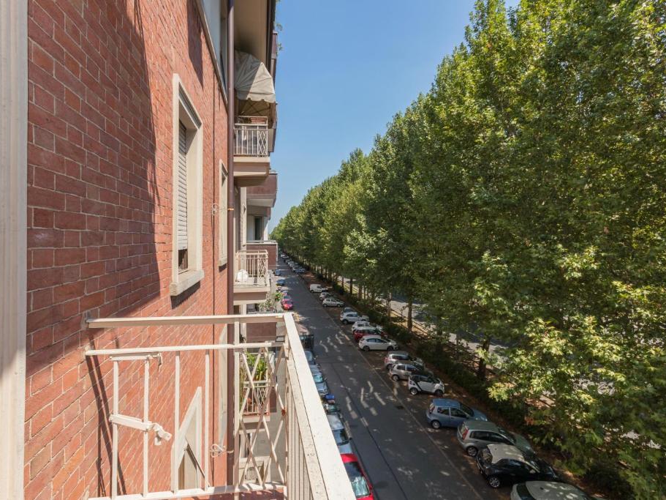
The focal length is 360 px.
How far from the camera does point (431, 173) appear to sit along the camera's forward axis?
46.7 feet

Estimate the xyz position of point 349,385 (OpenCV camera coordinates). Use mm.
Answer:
(885, 6904, 18260)

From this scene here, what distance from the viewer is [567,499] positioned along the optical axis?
29.2ft

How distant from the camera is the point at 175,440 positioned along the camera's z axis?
3.54 metres

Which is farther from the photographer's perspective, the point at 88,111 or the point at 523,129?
the point at 523,129

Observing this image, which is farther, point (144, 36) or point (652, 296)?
point (652, 296)

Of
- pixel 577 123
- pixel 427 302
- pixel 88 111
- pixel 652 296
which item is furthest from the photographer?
pixel 427 302

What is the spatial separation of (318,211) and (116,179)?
44.2 m

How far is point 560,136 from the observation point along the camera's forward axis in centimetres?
950

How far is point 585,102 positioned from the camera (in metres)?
9.30

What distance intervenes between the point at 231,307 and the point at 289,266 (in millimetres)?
69282

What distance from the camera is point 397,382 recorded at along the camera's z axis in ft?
61.3

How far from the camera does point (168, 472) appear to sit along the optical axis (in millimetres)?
3450

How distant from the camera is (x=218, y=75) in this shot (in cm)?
695

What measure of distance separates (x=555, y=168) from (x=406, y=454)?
10.5 m

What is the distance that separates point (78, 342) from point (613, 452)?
10162mm

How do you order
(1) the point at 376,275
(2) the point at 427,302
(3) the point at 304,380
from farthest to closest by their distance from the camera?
(1) the point at 376,275 → (2) the point at 427,302 → (3) the point at 304,380

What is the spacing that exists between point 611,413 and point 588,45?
8.97 metres

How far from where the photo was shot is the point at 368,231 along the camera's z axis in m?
22.1

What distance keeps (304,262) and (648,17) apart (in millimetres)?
64303

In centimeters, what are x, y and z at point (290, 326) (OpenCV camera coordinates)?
(-30, 54, 256)

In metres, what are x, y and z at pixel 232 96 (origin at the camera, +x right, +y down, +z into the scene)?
(-1.84, -2.80, 6.64)

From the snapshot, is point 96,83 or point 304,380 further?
point 96,83
